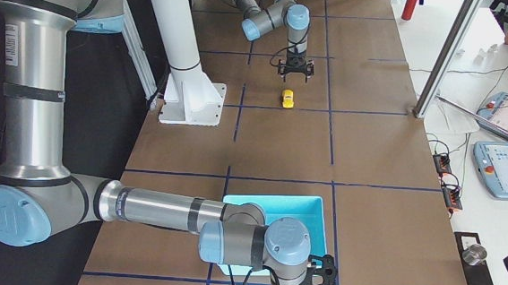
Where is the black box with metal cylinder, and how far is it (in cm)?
(473, 253), 108.8 cm
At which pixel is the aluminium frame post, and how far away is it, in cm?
(464, 20), 108.9 cm
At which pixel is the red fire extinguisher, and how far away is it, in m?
(410, 4), 2.044 m
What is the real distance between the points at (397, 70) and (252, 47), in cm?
74.8
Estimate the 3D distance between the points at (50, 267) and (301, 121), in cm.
105.7
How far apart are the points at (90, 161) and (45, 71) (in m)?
0.70
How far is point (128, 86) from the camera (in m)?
1.46
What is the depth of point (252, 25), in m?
1.22
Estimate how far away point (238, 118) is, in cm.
144.1
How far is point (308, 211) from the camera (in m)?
1.15
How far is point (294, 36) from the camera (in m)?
1.20
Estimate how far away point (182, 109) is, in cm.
143.7
